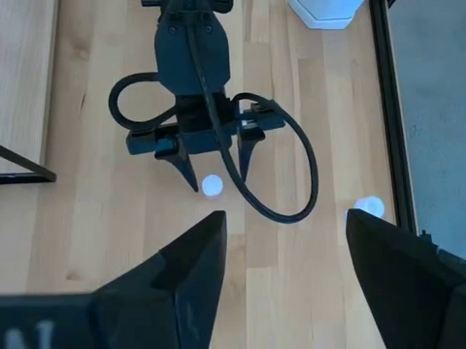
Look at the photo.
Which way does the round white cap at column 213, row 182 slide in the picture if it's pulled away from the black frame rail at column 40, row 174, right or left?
right
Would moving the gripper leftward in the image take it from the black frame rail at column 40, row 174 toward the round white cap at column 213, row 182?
no
